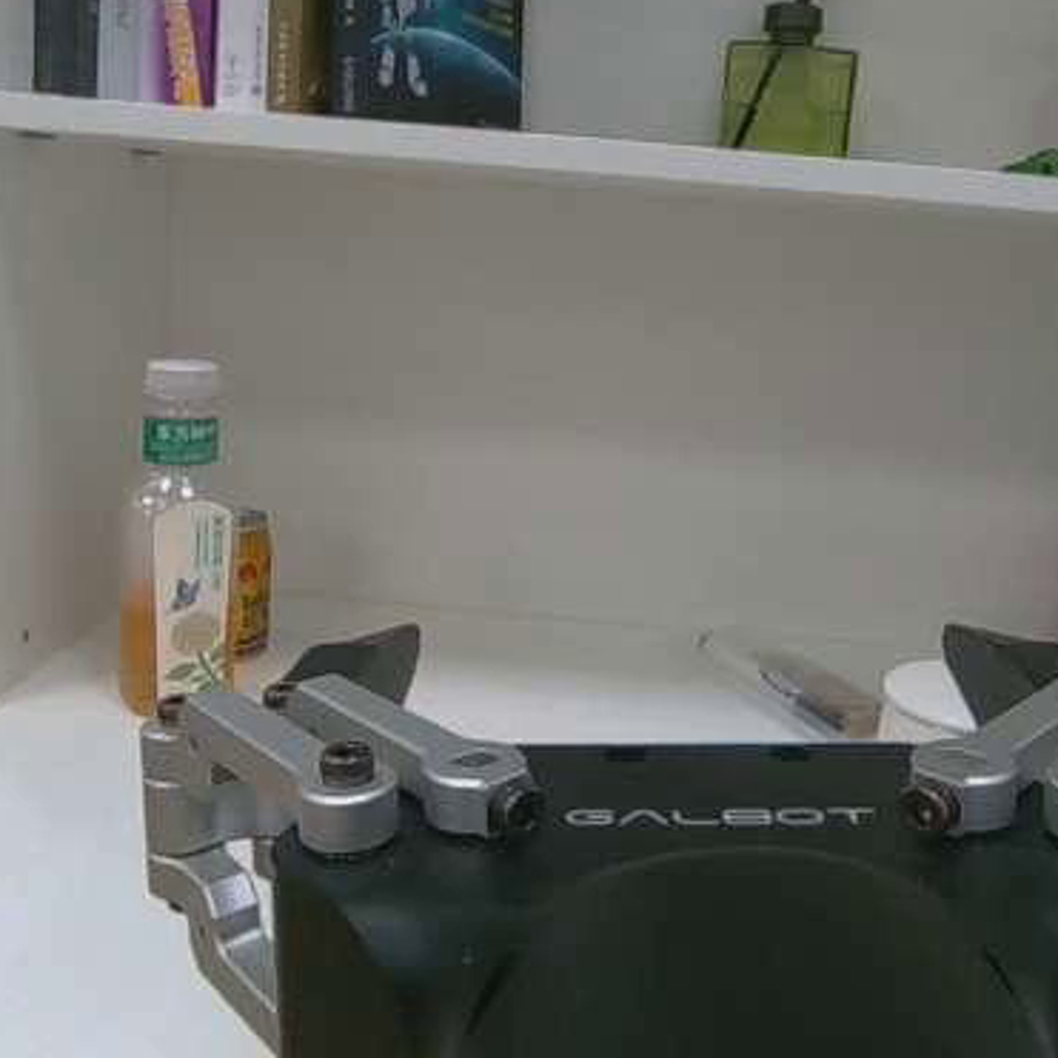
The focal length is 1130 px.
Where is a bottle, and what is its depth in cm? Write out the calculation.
Position in the image: (175, 531)
Edge pixels: (122, 536), (231, 539)
Apparent span = sqrt((231 - 122)^2 + (539 - 536)^2) = 109 px
Physical span: about 6.1 cm
Depth = focal length * physical span / apparent span = 1130 * 6.1 / 109 = 63.2 cm
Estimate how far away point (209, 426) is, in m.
0.642
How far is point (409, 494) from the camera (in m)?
0.852
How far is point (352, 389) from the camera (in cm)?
84.2
